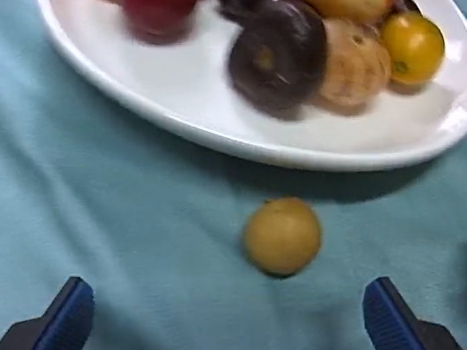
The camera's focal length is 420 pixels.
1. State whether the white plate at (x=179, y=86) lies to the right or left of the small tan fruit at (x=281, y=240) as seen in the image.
left
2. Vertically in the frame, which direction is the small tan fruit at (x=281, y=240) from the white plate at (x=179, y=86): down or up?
down
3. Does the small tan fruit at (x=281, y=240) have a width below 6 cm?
Yes.
